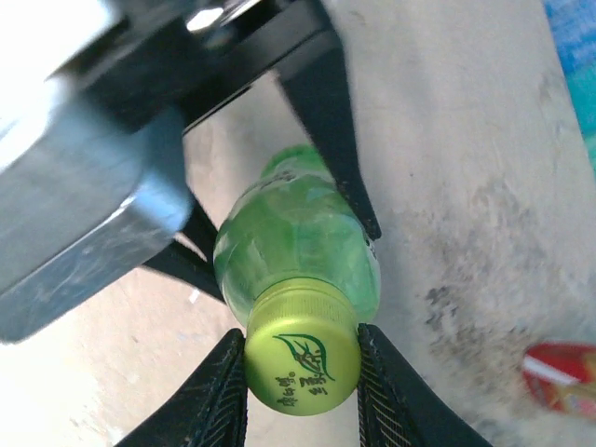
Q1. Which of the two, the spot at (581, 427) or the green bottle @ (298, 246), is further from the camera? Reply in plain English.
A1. The spot at (581, 427) is farther.

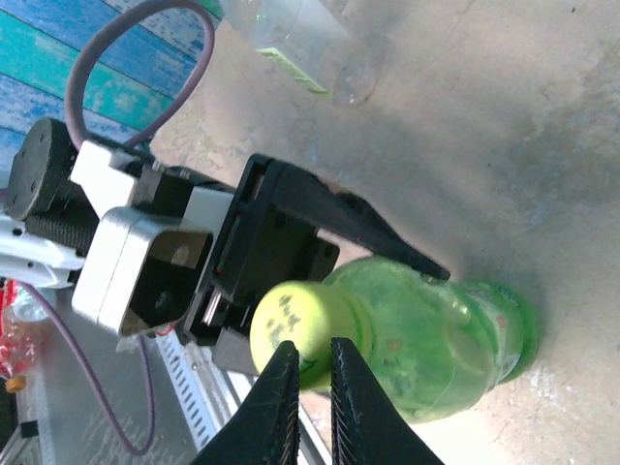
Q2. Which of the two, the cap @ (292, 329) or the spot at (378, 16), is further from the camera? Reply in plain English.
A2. The spot at (378, 16) is farther.

